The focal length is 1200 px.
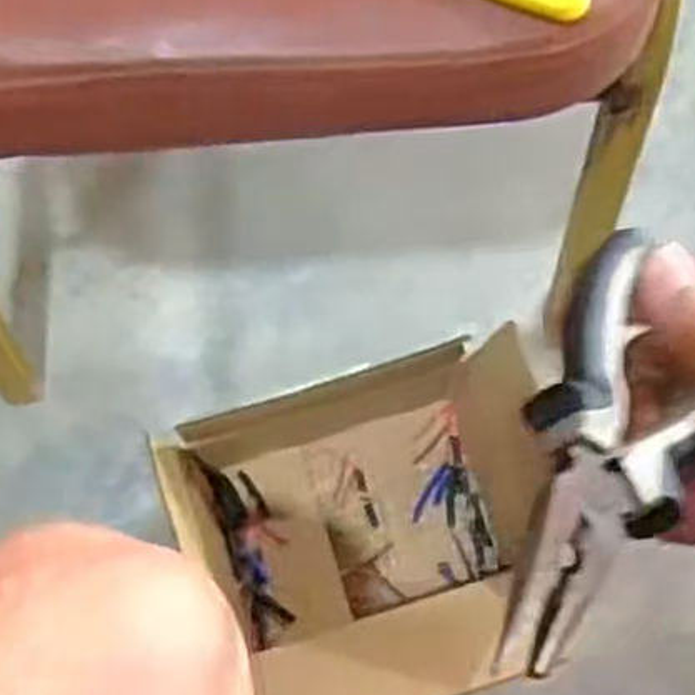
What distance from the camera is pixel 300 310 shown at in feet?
2.979

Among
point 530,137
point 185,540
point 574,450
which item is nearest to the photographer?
point 574,450

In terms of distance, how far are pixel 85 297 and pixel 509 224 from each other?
1.077ft

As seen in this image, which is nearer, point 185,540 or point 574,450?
point 574,450

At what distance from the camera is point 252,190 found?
0.933 meters

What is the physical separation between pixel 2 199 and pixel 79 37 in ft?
1.517

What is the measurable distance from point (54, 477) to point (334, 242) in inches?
10.95

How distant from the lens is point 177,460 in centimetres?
74.4

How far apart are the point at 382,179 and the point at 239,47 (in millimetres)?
471

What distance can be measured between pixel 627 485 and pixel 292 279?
0.632 metres

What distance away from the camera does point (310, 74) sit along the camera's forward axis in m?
0.490

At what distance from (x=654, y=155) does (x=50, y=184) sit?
0.468 metres

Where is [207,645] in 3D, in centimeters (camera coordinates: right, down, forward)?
(-4.6, 9.8, 39.4)

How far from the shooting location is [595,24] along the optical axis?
19.31 inches

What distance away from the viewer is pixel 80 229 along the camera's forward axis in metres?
0.944

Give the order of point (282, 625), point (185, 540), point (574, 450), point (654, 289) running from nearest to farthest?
point (574, 450)
point (654, 289)
point (185, 540)
point (282, 625)

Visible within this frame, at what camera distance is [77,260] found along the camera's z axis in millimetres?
905

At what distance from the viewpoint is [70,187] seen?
36.97 inches

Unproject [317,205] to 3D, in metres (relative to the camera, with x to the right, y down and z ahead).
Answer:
(-0.023, -0.109, 0.942)

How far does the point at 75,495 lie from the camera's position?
86.4 cm

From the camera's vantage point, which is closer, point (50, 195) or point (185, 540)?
point (185, 540)

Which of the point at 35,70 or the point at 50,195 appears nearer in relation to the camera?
the point at 35,70

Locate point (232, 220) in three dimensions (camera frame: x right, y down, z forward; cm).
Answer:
(-8.8, -9.7, 93.6)
